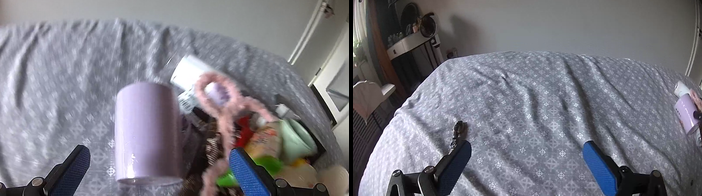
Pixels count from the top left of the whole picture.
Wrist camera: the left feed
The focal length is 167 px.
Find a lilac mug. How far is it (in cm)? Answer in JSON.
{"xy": [148, 132], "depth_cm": 16.4}
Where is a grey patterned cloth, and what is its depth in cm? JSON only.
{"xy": [36, 91], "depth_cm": 24.8}
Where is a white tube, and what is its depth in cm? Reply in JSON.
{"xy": [190, 71], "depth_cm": 25.6}
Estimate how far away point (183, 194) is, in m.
0.156
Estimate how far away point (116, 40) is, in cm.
36.7
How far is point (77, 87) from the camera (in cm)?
26.9
